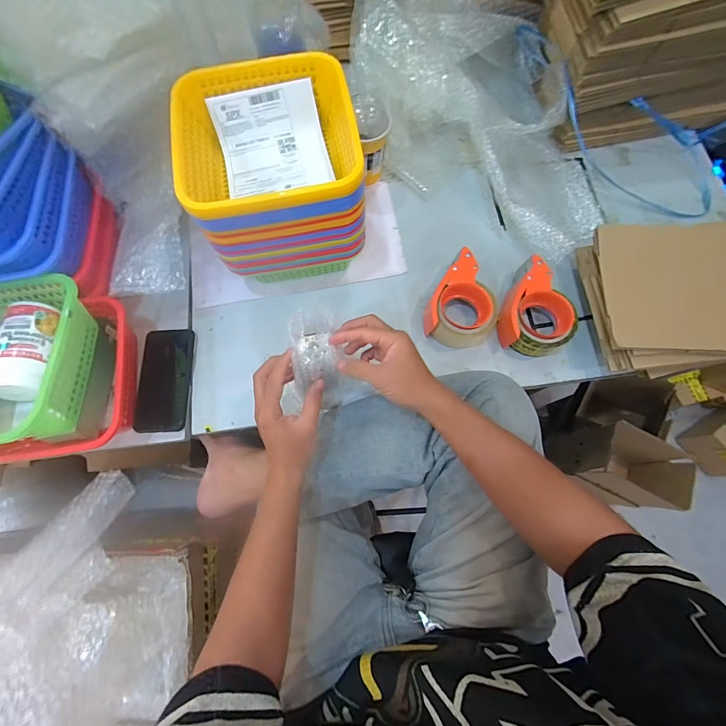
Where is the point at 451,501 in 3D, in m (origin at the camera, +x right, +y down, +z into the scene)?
(0.115, 0.181, 0.464)

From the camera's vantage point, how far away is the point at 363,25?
629mm

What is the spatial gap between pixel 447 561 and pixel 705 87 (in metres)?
0.890

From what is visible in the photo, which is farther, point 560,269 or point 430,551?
point 560,269

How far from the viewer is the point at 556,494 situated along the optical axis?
36.8 cm

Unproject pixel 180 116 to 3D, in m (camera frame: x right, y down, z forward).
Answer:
(-0.233, -0.316, 0.455)

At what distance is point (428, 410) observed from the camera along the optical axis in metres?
0.412

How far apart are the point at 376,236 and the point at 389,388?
0.347m

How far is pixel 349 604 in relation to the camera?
47.9 cm

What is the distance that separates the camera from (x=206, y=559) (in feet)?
1.793

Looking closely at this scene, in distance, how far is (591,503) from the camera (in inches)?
14.27

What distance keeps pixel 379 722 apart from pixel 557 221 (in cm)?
71.5

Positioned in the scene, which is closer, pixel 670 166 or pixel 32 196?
pixel 32 196

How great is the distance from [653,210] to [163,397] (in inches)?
37.16

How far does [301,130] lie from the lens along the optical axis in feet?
1.718

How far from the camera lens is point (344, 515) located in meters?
0.582

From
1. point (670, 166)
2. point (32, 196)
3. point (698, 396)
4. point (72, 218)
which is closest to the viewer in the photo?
point (32, 196)

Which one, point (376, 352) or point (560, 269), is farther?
point (560, 269)

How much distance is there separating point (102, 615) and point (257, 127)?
66.6 centimetres

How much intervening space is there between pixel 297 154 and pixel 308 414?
0.379 metres

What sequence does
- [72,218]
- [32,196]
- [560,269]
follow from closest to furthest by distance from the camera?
[32,196]
[72,218]
[560,269]

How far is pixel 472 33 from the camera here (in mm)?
639

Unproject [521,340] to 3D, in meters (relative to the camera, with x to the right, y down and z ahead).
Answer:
(0.242, -0.034, 0.545)
